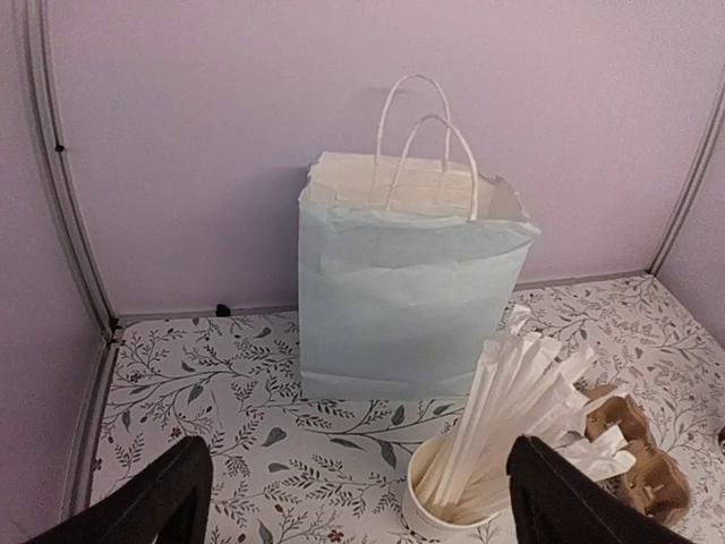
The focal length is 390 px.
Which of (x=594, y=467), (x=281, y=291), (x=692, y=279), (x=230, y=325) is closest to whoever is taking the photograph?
(x=594, y=467)

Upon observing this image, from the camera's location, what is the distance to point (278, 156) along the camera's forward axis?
459mm

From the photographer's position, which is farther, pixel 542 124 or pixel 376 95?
pixel 542 124

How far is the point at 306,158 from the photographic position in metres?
0.469

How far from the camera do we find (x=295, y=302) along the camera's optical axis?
1.960ft

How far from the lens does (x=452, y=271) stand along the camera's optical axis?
1.092ft

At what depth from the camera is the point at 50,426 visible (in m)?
0.330

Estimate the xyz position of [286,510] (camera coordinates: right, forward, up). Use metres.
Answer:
(-0.074, 0.333, -0.247)

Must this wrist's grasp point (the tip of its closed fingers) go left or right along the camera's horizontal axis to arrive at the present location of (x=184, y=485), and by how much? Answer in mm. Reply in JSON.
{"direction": "left", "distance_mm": 43}

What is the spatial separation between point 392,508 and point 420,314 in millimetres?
206

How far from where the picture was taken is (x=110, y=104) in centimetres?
36.4

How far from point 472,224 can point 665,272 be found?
830 mm

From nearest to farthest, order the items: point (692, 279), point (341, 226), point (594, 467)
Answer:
1. point (594, 467)
2. point (341, 226)
3. point (692, 279)

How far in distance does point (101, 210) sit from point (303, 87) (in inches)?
12.19

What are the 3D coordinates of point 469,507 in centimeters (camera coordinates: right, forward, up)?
(9.0, 26.5, -19.7)

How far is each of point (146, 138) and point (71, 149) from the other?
107 millimetres

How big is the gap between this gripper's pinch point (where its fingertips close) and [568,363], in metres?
0.202

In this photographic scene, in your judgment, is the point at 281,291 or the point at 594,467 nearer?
the point at 594,467

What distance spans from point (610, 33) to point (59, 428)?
94.7 cm

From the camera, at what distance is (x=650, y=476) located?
1.131 ft

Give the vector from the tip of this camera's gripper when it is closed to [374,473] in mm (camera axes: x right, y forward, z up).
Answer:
(16, 284, -172)

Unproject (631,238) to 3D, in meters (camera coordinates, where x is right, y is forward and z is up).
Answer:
(0.606, 0.713, 0.062)

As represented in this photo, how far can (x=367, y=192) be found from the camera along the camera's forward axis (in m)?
0.403

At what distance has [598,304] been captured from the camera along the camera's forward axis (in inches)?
25.59

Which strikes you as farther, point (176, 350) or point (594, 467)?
point (176, 350)

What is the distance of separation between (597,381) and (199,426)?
1.828ft

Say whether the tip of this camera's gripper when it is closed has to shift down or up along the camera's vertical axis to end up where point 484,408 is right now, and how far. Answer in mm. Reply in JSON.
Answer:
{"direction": "down", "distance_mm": 49}
